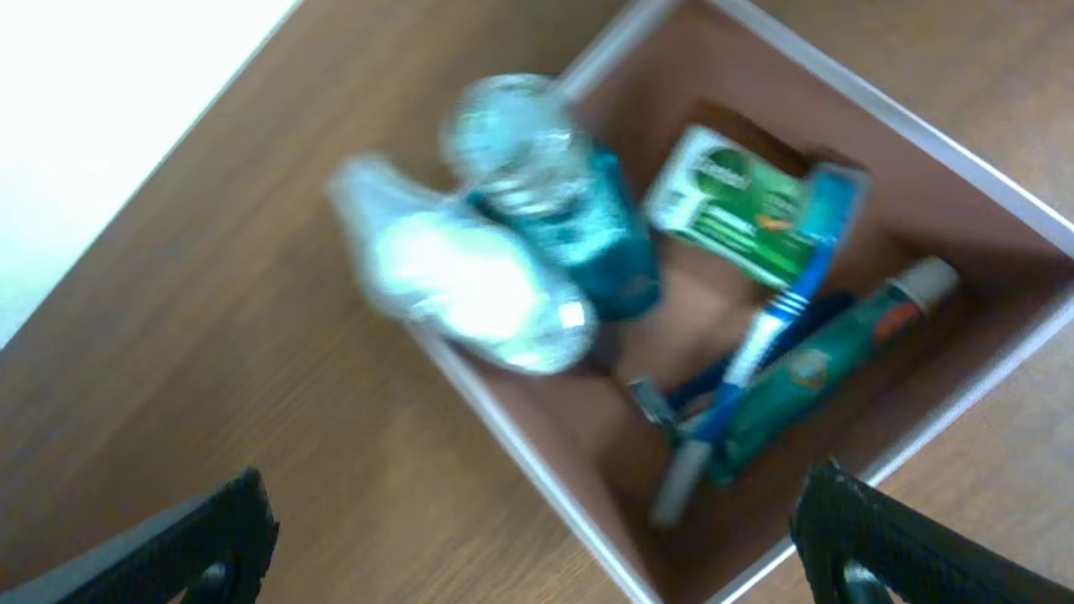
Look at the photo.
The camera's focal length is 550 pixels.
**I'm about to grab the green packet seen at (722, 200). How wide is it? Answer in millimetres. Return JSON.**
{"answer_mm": 51}

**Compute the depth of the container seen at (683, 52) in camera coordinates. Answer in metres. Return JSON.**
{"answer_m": 0.276}

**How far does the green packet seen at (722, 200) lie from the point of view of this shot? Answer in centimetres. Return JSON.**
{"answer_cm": 26.8}

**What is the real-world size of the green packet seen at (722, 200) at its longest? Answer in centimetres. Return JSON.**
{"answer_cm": 8.1}

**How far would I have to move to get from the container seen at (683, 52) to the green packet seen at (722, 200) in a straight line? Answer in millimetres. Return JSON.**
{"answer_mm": 79}

